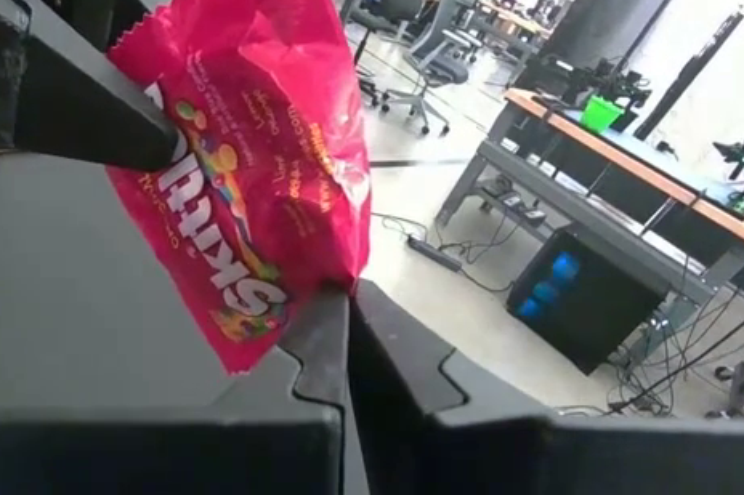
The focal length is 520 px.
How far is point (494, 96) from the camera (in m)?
4.821
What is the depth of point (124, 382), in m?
0.414
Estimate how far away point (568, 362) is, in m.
2.305
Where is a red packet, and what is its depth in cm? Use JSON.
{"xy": [252, 213], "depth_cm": 10.9}
